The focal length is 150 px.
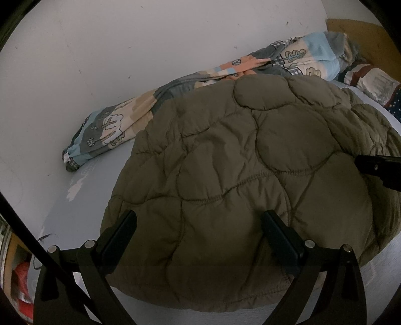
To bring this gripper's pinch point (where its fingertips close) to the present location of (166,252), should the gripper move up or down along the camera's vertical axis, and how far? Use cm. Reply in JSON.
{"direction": "down", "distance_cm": 4.3}

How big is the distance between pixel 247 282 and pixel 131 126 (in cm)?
62.4

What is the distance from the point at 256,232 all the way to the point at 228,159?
0.076m

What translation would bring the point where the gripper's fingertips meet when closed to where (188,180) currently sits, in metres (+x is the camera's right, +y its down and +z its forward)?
(-0.011, -0.021, 0.032)

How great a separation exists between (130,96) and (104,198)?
85.0 cm

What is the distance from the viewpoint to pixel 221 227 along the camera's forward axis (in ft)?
0.392

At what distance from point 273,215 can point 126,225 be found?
0.336 ft

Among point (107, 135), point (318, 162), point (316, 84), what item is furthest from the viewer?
point (107, 135)

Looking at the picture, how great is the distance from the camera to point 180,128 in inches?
8.33

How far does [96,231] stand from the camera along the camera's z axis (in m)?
0.276

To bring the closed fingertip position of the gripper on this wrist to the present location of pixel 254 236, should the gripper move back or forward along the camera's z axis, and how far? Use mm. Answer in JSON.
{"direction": "back", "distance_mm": 26}

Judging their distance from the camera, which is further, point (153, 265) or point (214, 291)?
point (153, 265)

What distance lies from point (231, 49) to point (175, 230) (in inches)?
39.99

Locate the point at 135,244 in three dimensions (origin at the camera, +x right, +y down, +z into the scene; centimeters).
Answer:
(-6.8, 8.3, 13.8)

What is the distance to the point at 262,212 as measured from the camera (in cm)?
11.3

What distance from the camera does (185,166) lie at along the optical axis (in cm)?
17.4

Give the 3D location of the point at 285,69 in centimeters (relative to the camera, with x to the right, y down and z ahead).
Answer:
(31.4, -35.8, 41.9)

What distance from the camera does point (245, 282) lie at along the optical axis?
3.37 inches

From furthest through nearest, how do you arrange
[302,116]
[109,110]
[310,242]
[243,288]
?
[109,110] > [302,116] > [243,288] > [310,242]

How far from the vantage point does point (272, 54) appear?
19.02 inches

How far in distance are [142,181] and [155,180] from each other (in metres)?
0.023

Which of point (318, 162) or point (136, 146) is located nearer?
point (318, 162)

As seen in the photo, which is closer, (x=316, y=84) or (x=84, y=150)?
(x=316, y=84)

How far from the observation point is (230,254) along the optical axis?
0.340 feet

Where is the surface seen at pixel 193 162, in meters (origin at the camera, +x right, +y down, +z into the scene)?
(-0.006, -0.005, 0.172)

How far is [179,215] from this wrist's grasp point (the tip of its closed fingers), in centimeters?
2.6

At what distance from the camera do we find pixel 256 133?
15.7cm
